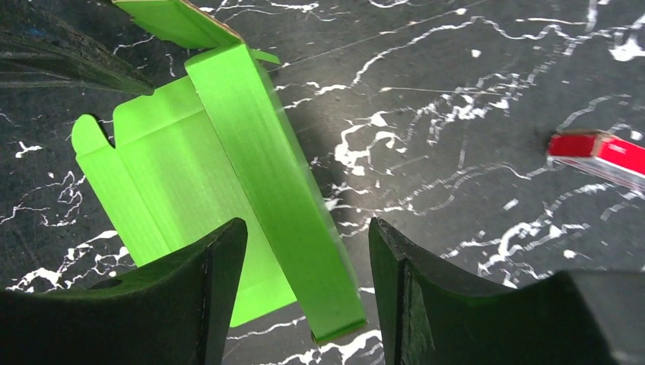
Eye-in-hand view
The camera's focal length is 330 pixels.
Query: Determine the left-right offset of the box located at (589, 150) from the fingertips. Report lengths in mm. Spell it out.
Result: right one hundred sixty millimetres
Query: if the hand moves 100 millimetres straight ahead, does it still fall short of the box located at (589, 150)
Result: no
